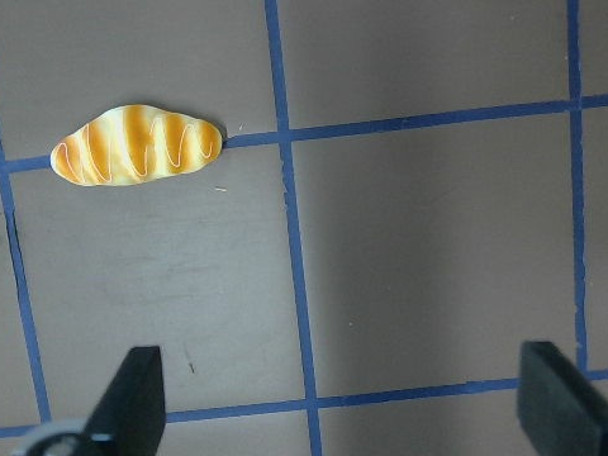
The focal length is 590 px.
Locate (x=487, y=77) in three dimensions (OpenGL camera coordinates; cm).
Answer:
(14.9, 12.3, -48.2)

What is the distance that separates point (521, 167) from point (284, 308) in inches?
9.21

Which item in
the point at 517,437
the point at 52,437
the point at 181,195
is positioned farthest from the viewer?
the point at 517,437

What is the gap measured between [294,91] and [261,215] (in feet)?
0.35

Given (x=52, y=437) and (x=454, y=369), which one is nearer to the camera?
(x=52, y=437)

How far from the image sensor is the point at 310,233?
0.51m

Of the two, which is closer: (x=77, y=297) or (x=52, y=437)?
(x=52, y=437)

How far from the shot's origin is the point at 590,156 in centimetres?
49.4

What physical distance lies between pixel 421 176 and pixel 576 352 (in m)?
0.21

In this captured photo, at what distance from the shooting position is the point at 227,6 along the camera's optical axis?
1.548 ft

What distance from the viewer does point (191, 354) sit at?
530mm

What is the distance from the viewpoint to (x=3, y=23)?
0.47 meters

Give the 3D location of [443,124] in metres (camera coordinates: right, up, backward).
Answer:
(0.116, 0.086, -0.490)

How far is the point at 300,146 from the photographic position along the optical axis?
493 mm

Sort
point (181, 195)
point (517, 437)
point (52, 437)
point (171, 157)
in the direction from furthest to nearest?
1. point (517, 437)
2. point (181, 195)
3. point (171, 157)
4. point (52, 437)

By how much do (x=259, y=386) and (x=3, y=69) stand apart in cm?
34.7

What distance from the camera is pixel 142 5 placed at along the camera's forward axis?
1.547 feet

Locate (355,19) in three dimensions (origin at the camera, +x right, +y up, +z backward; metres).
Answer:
(0.041, 0.168, -0.473)

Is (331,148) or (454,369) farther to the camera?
(454,369)

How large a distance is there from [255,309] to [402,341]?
13.2 cm

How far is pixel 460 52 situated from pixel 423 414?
318 mm

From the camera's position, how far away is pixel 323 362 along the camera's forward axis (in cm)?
53.1

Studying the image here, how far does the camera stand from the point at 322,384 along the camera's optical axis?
0.54 meters
